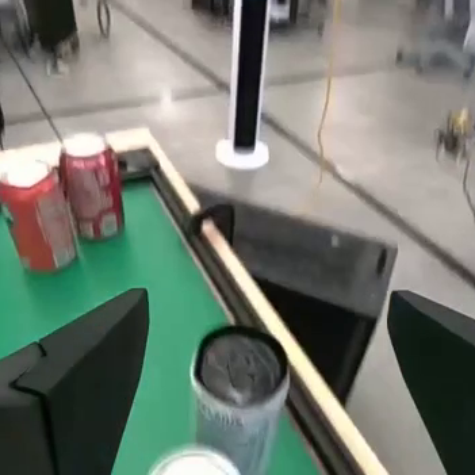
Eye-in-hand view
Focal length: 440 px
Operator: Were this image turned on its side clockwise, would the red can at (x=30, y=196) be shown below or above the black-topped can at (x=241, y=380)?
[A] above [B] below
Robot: A
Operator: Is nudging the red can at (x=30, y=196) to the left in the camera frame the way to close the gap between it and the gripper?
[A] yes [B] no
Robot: B
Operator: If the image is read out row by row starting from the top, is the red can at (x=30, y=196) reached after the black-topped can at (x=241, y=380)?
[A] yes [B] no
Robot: B
